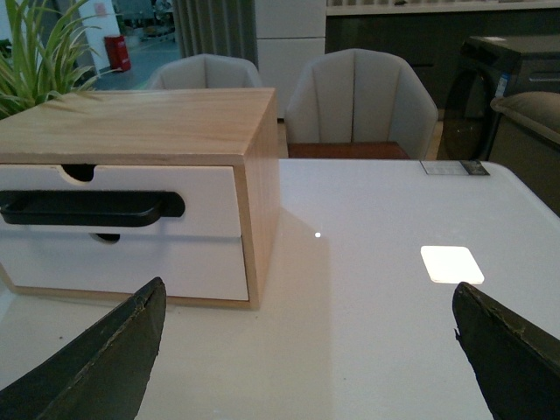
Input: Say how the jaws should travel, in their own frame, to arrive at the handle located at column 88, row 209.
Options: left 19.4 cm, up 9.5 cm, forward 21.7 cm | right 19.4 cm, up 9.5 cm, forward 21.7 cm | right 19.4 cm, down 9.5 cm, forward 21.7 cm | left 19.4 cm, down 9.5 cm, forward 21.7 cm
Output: left 19.4 cm, down 9.5 cm, forward 21.7 cm
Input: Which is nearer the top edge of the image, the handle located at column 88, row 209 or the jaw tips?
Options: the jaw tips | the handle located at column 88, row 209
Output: the handle located at column 88, row 209
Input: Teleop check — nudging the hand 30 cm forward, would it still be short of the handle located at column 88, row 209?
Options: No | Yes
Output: No
